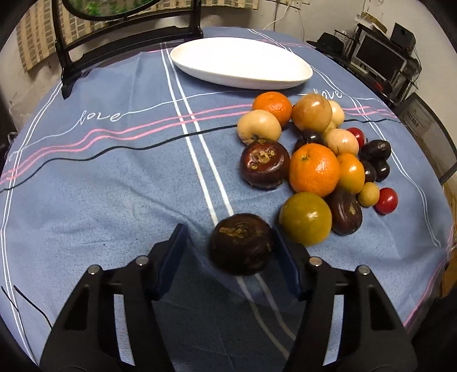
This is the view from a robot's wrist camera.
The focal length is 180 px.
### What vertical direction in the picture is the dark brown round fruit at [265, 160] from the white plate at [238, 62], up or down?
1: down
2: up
1: down

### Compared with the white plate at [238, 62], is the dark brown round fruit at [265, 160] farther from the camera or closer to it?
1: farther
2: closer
2: closer

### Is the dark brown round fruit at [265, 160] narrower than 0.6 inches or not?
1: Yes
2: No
2: No

